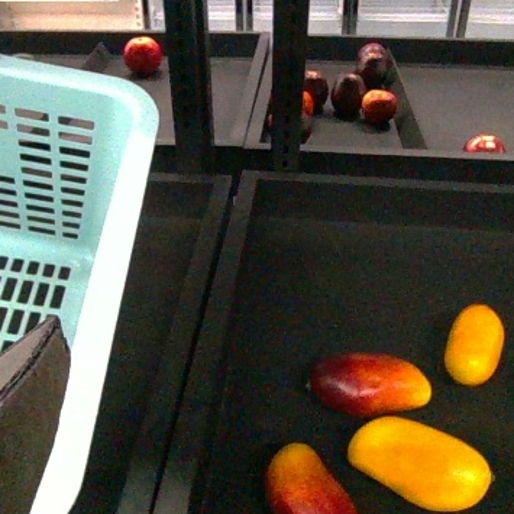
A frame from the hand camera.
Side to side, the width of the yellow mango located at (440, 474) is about 6.4 centimetres.
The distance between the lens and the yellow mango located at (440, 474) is 49.7 centimetres.
